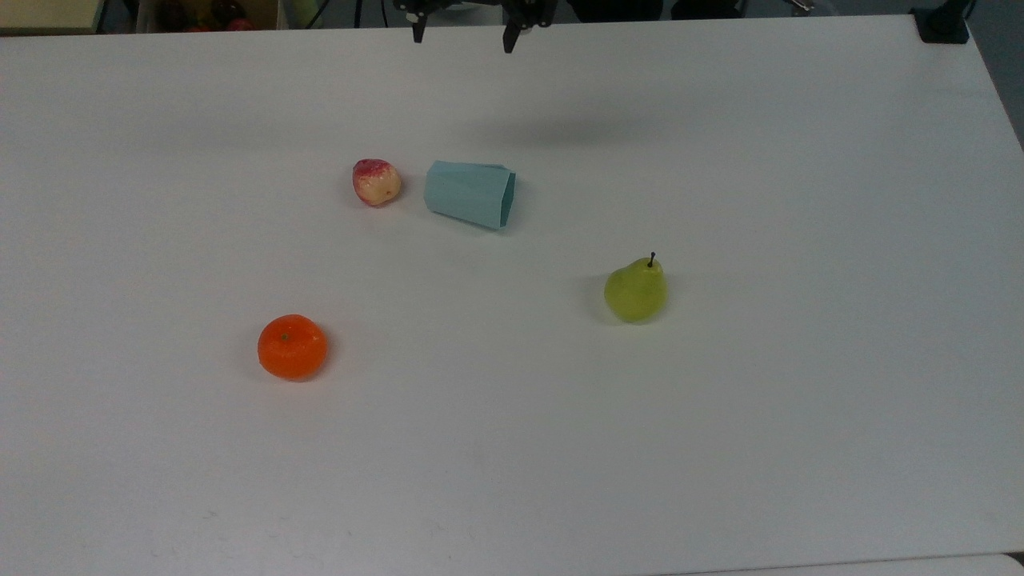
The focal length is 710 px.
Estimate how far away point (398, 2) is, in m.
0.646
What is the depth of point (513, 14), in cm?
66.9
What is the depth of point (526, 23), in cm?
68.8
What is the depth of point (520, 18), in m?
0.681
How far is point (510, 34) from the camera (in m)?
0.710
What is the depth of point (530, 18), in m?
0.690
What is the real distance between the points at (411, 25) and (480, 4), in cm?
7.2
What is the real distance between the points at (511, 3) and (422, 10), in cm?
8.2
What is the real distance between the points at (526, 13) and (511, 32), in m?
0.026
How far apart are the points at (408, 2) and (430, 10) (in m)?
0.022
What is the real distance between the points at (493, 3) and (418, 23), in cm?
7.5
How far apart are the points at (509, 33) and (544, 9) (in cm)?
5.4
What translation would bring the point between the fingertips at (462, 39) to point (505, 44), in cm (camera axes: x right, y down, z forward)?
4.3, 0.3, 0.6
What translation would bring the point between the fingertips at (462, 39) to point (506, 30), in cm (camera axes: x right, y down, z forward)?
4.4, -1.1, 0.3
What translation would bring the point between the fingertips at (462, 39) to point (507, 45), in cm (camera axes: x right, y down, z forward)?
4.5, 0.6, -0.2
